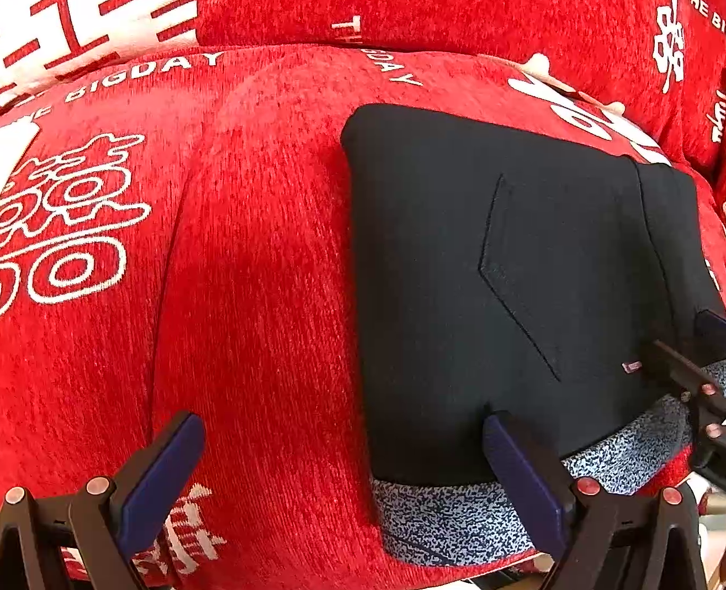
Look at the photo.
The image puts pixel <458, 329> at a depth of 118 mm.
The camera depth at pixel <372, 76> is 303 mm.
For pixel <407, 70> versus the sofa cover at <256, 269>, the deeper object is pixel <407, 70>.
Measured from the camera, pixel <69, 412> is 131 mm away.
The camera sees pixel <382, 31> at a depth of 325 mm.
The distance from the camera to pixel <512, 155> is 135 mm.
